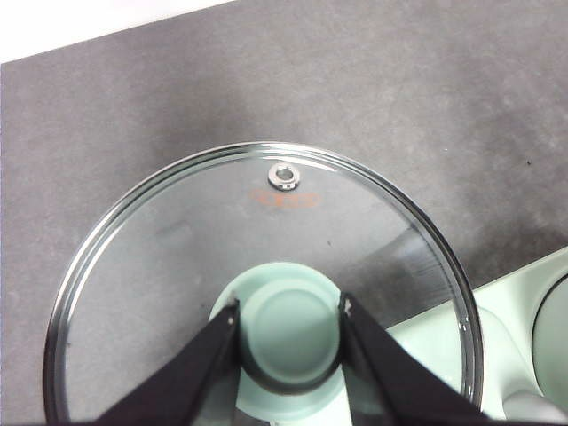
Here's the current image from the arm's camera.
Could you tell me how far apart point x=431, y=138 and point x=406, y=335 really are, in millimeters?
234 mm
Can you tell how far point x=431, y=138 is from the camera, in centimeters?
40.9 cm
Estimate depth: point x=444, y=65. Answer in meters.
0.438 m
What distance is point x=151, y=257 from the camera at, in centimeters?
34.4 cm
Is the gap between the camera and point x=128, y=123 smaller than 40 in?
Yes
